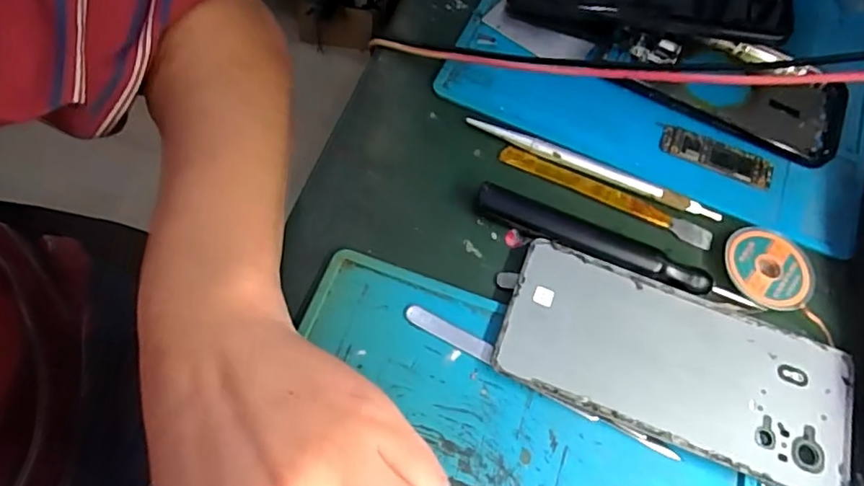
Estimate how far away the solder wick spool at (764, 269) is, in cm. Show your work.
Edges: (725, 268), (812, 268)
True span parallel to the image plane ≈ 4.4 cm
Span in the image = 812 - 725 = 87 px
Focal length ≈ 560 px
Depth = focal length · true span / span in the image = 560 · 4.4 / 87 = 28.3 cm
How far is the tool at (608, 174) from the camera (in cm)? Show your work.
Edges: (466, 120), (722, 217)
True span parallel to the image plane ≈ 15.1 cm
Span in the image = √((722 - 466)² + (217 - 120)²) = 274 px
Depth = focal length · true span / span in the image = 560 · 15.1 / 274 = 30.9 cm
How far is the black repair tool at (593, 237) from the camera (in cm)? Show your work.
Edges: (476, 195), (712, 290)
True span parallel to the image plane ≈ 12.9 cm
Span in the image = √((712 - 476)² + (290 - 195)²) = 254 px
Depth = focal length · true span / span in the image = 560 · 12.9 / 254 = 28.4 cm
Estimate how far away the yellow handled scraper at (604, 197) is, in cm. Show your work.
Edges: (502, 150), (711, 242)
True span parallel to the image plane ≈ 12.5 cm
Span in the image = √((711 - 502)² + (242 - 150)²) = 228 px
Depth = focal length · true span / span in the image = 560 · 12.5 / 228 = 30.7 cm
